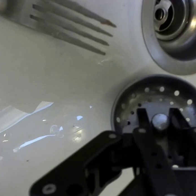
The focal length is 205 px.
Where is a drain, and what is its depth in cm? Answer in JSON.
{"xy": [185, 67], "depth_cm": 20.2}
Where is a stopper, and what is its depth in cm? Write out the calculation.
Location: (160, 120)
Edges: (163, 129), (164, 75)
Size in pixels = √((164 − 163)² + (129 − 75)²) = 54 px
Actual size ≈ 4.7 cm
Depth = focal length × actual size / size in pixels = 205 × 4.7 / 54 = 17.8 cm
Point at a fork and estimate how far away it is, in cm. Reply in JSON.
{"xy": [70, 27], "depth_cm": 14.4}
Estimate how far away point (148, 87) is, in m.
0.18
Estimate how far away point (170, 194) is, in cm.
7.1
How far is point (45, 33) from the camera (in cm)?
13.9
